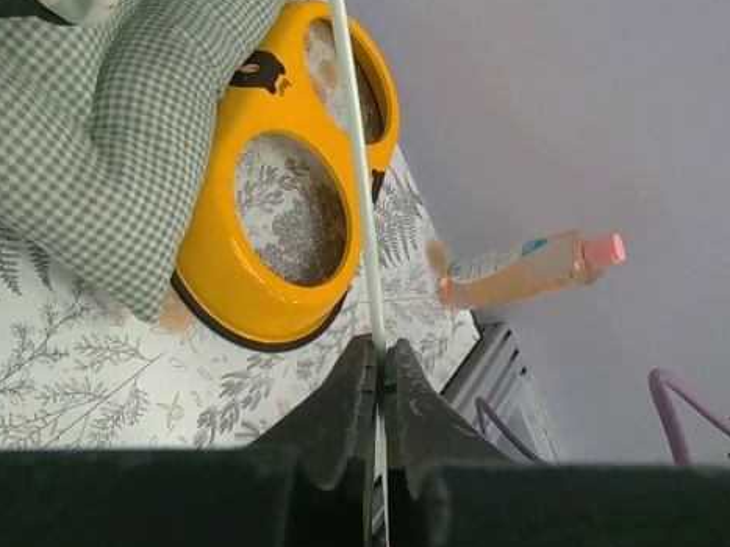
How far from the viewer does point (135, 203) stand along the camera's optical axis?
355 mm

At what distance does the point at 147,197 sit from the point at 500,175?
0.473 m

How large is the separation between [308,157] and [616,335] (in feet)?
1.446

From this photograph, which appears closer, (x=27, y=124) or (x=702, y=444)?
(x=27, y=124)

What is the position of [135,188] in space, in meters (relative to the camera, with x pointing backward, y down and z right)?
(-0.357, -0.049, -0.133)

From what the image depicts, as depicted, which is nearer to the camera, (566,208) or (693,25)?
(693,25)

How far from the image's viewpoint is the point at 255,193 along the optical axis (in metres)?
0.519

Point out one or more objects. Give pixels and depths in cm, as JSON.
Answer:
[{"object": "green checked cushion", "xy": [57, 125], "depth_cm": 33.6}, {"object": "yellow double bowl", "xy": [283, 114], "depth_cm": 49.9}]

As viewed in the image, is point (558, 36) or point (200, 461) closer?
point (200, 461)

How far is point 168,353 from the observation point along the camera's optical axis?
0.421 meters

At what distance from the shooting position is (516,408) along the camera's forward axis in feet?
2.608

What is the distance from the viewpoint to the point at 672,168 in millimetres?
632

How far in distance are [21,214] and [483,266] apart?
1.576 feet

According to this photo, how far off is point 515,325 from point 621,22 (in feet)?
1.269

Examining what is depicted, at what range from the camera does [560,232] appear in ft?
2.361

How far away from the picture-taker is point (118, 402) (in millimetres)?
385

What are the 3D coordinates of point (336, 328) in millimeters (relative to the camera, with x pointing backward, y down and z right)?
(-560, 51, -25)

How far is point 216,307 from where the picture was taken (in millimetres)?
450
